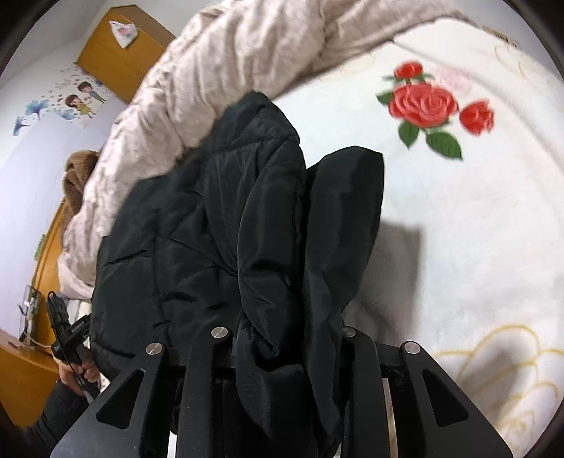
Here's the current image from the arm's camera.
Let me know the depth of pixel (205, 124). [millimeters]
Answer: Approximately 462 millimeters.
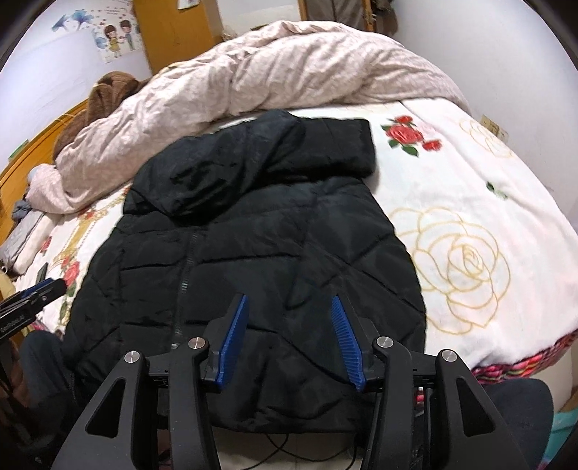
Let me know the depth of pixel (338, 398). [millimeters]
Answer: Approximately 147 millimeters.
